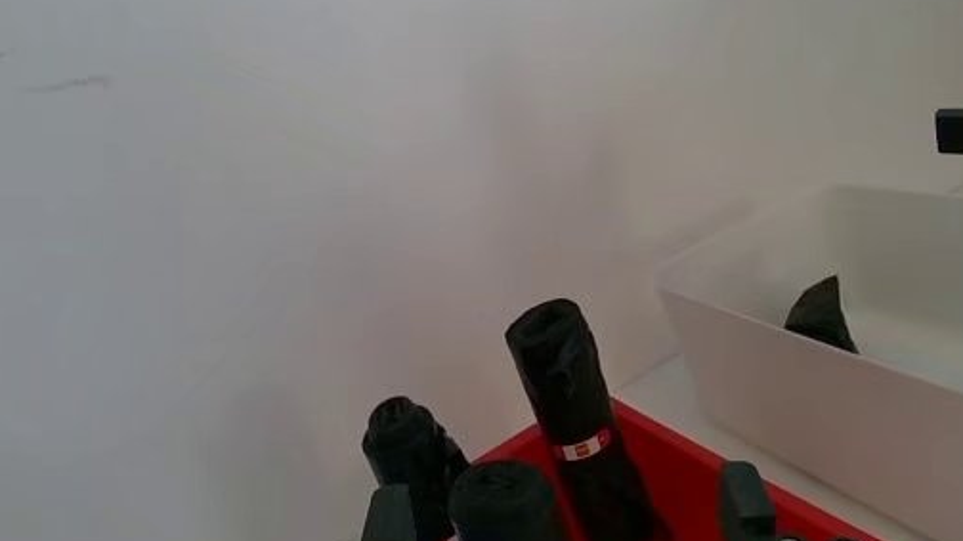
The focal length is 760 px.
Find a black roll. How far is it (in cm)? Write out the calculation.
Pixel: (551, 339)
Edge pixels: (550, 442), (614, 418)
Size in pixels = sqrt((614 - 550)^2 + (442 - 418)^2) = 68 px
True size: about 3.8 cm
Depth = focal length * true size / size in pixels = 760 * 3.8 / 68 = 42.5 cm
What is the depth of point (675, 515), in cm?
44.4
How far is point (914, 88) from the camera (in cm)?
74.1
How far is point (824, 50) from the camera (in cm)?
67.6
